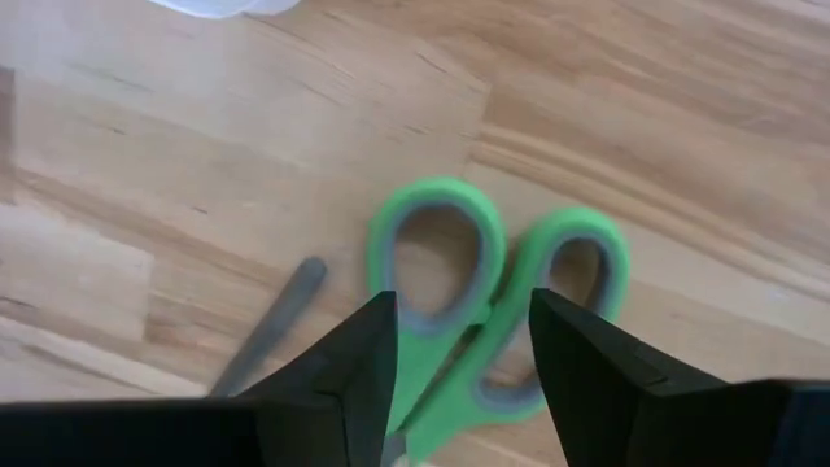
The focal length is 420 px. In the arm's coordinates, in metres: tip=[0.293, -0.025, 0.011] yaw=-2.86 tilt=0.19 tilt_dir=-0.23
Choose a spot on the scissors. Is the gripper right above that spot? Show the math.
Scissors: at (457, 402)
Going straight down, the gripper lands at: (467, 281)
Offset right in the image ≈ -0.002 m
Offset up in the image ≈ -0.042 m
Image right, in the arm's axes = (cos(yaw), sin(yaw)) = (cos(-2.86), sin(-2.86)) = (-0.961, -0.278)
Image up, in the arm's axes = (-sin(yaw), cos(yaw)) = (0.278, -0.961)
Move = offset right × image right + offset up × image up = -0.002 × (-0.961, -0.278) + (-0.042) × (0.278, -0.961) = (-0.010, 0.041) m
Goal = tip + move = (0.293, -0.025) + (-0.010, 0.041) = (0.283, 0.016) m
Distance to move = √((-0.010)² + 0.041²) = 0.042 m
Lined up (within 0.02 m)? 0.042 ≥ 0.02, so no
